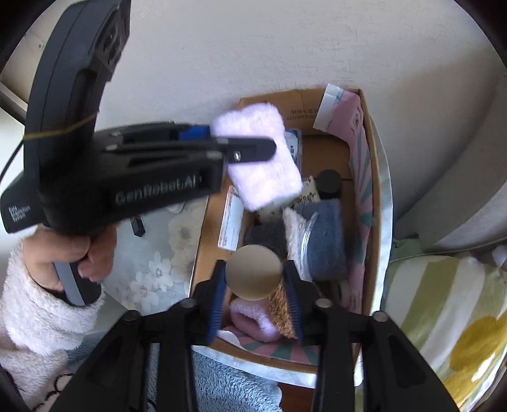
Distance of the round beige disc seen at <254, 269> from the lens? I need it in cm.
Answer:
11.7 cm
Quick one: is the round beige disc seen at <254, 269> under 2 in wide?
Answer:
yes
